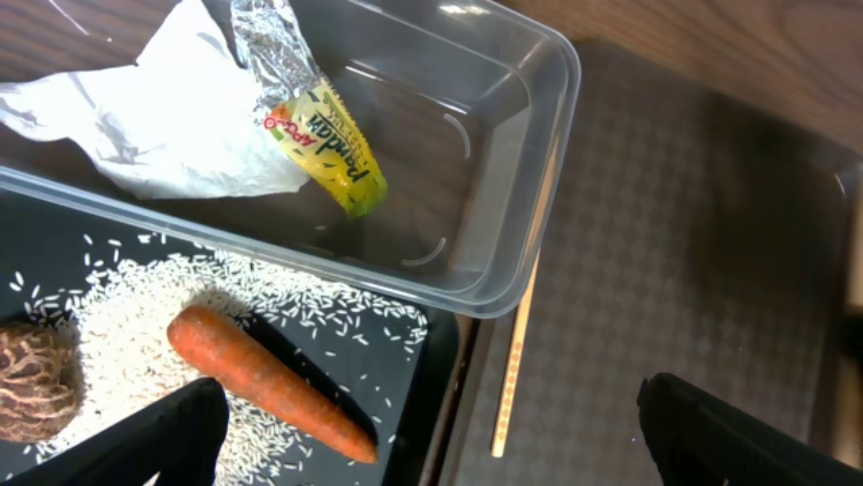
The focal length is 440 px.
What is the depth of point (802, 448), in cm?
6.3
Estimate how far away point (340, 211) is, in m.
0.265
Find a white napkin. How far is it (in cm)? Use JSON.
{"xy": [154, 115], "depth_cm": 23.2}
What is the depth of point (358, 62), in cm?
26.8
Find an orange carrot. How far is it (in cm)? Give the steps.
Location: (225, 355)
Edge pixels: (177, 317), (364, 462)
Apparent size = sqrt((364 - 177)**2 + (462 - 317)**2) = 237 px
Actual size ~ 12.9 cm
Depth = focal length * actual size / apparent size = 440 * 12.9 / 237 = 23.9 cm
